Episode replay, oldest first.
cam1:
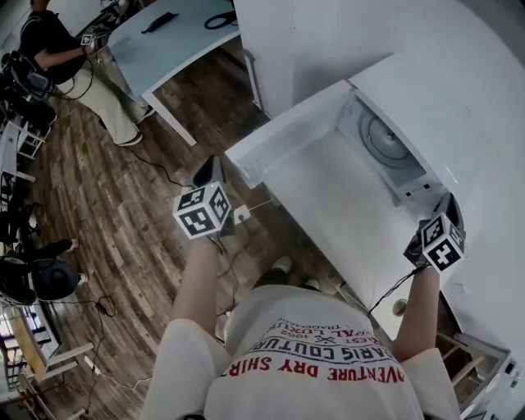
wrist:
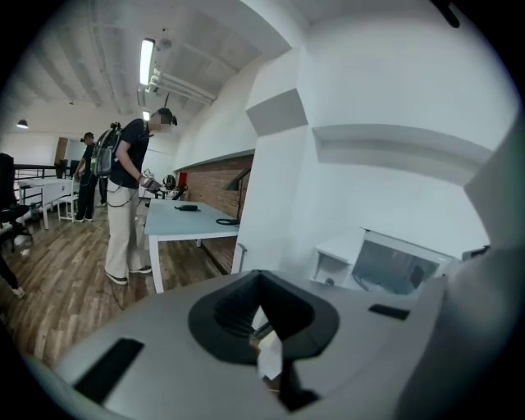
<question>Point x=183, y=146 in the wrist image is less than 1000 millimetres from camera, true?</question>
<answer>No.</answer>
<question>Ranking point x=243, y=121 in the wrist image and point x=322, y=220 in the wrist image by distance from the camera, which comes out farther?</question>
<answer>That would be point x=243, y=121 in the wrist image.</answer>
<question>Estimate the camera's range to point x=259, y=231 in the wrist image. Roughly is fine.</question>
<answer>Maybe 763 millimetres.</answer>
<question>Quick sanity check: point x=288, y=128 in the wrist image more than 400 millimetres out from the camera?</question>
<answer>Yes.</answer>
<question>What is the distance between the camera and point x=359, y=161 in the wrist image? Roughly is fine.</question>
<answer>Roughly 553 millimetres.</answer>
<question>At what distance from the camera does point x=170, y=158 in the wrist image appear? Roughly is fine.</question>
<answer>Around 3889 millimetres.</answer>
